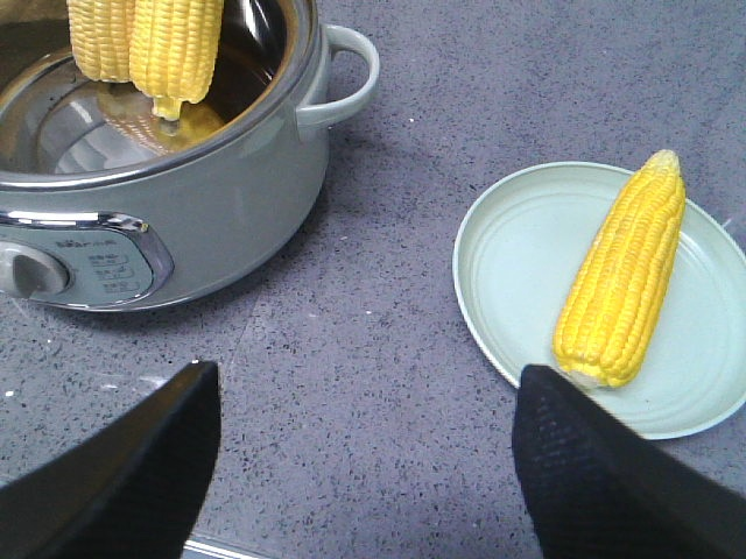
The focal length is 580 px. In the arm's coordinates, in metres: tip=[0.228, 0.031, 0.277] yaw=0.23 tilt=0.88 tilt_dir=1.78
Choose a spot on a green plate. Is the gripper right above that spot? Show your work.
Green plate: at (513, 257)
Spot straight below the gripper: (349, 518)
Offset right in the picture ≈ 0.106 m
Offset up in the picture ≈ 0.164 m
Picture right, in the arm's axes = (cos(yaw), sin(yaw)) = (cos(0.23), sin(0.23)) = (0.974, 0.228)
Picture up, in the arm's axes = (-sin(yaw), cos(yaw)) = (-0.228, 0.974)
Move = offset right · picture right + offset up · picture up = 0.106 · (0.974, 0.228) + 0.164 · (-0.228, 0.974) = (0.066, 0.184) m
New position = tip + move = (0.228, 0.031) + (0.066, 0.184) = (0.294, 0.215) m
Length of the move = √(0.066² + 0.184²) = 0.195 m
Lined up (within 0.02 m)? 0.195 ≥ 0.02, so no
